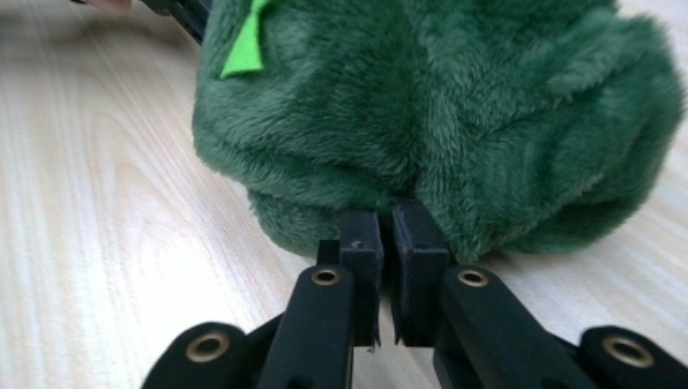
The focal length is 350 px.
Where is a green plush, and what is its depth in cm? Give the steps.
Pixel: (485, 107)
Endpoints: (193, 131), (674, 131)
Size in the image = 674 − 193 = 481 px
Real size ≈ 11.5 cm
Distance from the camera = focal length × real size / size in the image = 350 × 11.5 / 481 = 8.4 cm
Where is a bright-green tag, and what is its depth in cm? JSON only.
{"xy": [244, 60], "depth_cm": 9.5}
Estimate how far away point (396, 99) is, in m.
0.085
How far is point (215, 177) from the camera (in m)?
0.151
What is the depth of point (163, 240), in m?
0.139
